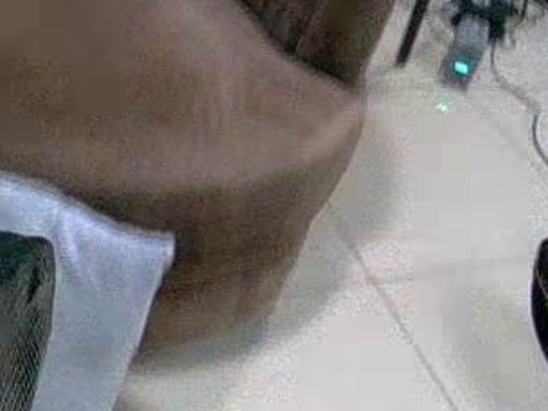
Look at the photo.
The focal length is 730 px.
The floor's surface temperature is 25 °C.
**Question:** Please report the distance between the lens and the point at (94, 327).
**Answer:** The camera is 60.4cm from the point at (94, 327).

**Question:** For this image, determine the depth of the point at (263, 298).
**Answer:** Somewhere near 102.3cm.

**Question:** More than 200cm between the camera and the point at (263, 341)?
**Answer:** No

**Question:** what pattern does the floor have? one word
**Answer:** Tiled

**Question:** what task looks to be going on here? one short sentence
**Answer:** Can't tell for sure, the camera is just close to a large brown object and no clear action is visible.

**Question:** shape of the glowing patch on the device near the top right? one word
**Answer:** Rectangular

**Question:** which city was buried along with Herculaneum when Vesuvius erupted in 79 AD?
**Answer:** Pompeii

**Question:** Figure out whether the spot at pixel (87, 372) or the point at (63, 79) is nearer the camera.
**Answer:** Closer: the spot at pixel (87, 372)

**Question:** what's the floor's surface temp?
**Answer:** 25 °C

